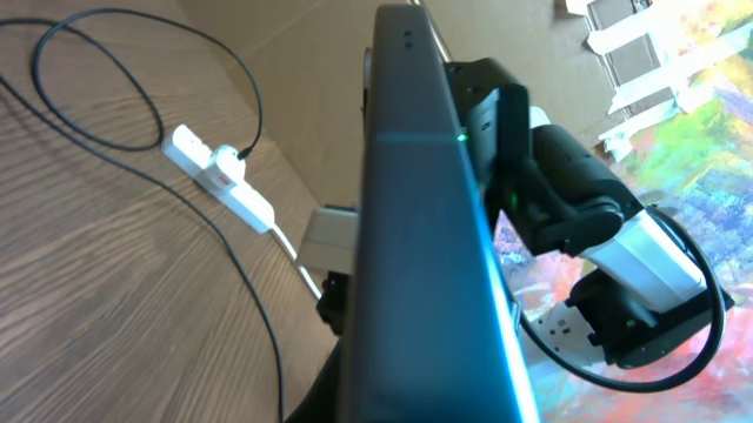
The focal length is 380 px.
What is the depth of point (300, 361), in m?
0.074
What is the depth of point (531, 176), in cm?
23.4
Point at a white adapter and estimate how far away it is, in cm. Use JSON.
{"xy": [215, 169], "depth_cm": 53.0}
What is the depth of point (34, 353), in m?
0.271
